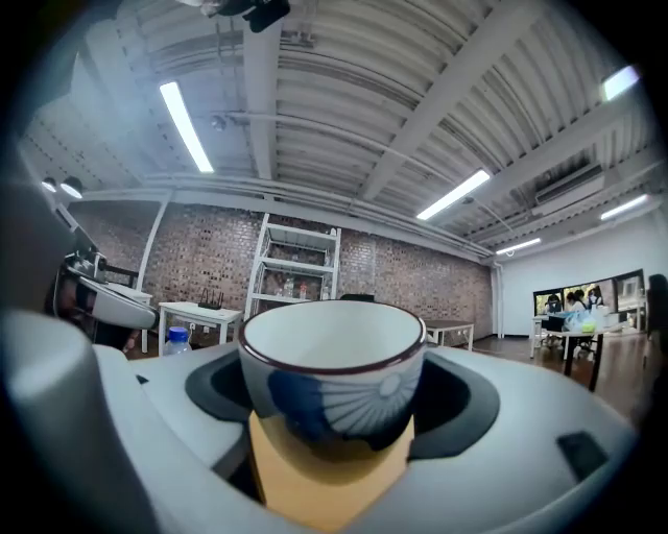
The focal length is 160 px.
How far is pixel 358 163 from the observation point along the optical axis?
1.986 meters

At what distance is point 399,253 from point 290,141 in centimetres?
259.3

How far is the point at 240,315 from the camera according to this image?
6.178 ft

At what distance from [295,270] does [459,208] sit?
9.845 ft

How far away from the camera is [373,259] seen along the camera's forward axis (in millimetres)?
2745

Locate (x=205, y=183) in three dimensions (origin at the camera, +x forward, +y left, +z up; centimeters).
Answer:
(189.5, 199.9, 126.8)

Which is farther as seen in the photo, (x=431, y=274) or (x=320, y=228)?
(x=431, y=274)

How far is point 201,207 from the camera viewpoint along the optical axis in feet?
7.134

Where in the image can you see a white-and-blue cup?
(332,365)

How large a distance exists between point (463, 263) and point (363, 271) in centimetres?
311.6

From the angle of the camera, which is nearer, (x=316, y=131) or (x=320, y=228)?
(x=316, y=131)

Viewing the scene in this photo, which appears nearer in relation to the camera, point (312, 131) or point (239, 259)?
point (312, 131)

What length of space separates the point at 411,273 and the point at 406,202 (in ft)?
4.481

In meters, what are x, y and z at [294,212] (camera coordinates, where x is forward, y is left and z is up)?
(2.537, 0.653, 0.877)

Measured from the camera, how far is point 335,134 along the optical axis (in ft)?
5.256

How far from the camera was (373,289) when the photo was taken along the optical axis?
8.591 feet

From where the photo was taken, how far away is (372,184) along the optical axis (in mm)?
2065

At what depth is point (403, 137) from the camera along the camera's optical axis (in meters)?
1.354
